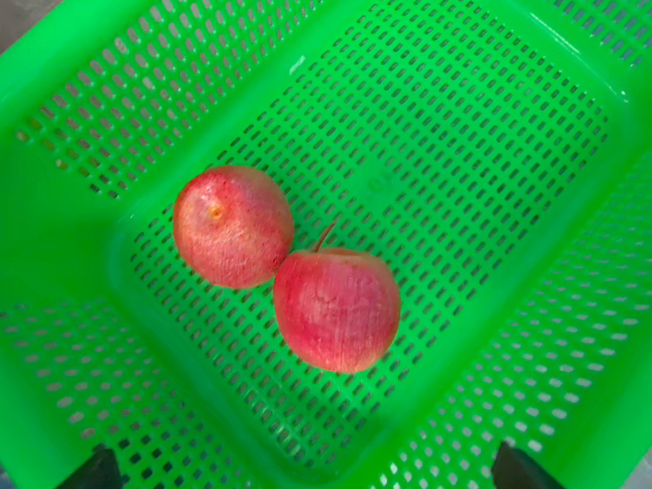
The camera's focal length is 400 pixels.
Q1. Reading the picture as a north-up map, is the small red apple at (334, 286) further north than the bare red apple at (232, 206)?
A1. no

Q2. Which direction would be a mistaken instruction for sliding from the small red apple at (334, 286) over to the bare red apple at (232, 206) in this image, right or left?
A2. right

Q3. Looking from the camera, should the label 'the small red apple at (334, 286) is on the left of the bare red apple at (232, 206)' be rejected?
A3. yes

